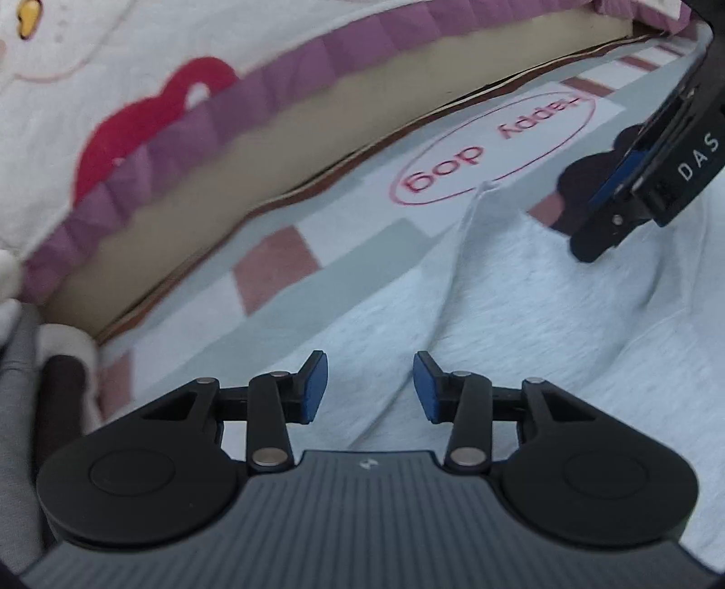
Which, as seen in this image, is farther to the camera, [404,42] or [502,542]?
[404,42]

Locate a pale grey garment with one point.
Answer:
(520, 308)

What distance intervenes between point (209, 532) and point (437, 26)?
0.392 m

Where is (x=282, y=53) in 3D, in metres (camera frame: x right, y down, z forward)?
(-0.069, -0.196, 0.224)

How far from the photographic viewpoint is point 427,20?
255 millimetres

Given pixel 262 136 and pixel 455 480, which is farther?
pixel 262 136

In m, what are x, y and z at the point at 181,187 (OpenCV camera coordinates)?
(-0.153, -0.086, 0.244)

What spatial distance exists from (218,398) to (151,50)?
26.2cm

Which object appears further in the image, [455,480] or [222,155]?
[222,155]

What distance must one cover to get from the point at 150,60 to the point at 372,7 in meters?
0.198

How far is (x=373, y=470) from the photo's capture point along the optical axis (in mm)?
59

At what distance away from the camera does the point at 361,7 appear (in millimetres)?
226

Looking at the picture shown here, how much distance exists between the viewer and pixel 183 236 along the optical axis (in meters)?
0.265

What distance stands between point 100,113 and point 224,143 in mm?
115

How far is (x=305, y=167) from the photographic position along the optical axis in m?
0.288

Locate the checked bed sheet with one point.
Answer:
(281, 267)

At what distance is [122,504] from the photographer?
4.0 cm

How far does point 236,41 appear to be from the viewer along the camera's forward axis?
0.202 m

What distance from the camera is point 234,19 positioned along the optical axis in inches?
7.46
